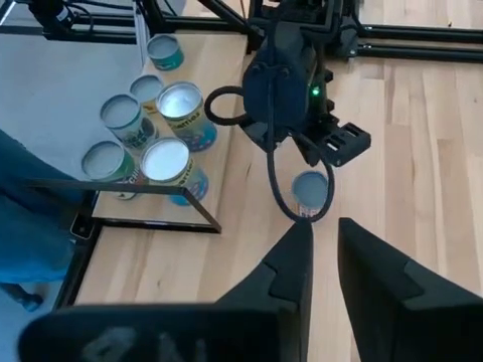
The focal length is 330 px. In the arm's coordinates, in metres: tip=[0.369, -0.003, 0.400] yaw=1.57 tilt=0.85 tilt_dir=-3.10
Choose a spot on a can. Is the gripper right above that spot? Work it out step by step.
Can: pixel (178, 101)
Spot straight below the gripper: (310, 323)
Gap right in the image ~ -0.193 m
Gap up in the image ~ 0.294 m
Image right, in the arm's axes = (cos(yaw), sin(yaw)) = (cos(1.57), sin(1.57)) = (0.001, 1.000)
Image up, in the arm's axes = (-sin(yaw), cos(yaw)) = (-1.000, 0.001)
Move = gap right * image right + gap up * image up = -0.193 * (0.001, 1.000) + 0.294 * (-1.000, 0.001) = (-0.294, -0.193) m
New position = tip + move = (0.369, -0.003) + (-0.294, -0.193) = (0.075, -0.196) m
Distance to move = sqrt((-0.294)**2 + (-0.193)**2) = 0.352 m
Lined up (within 0.02 m)? 0.352 >= 0.02, so no
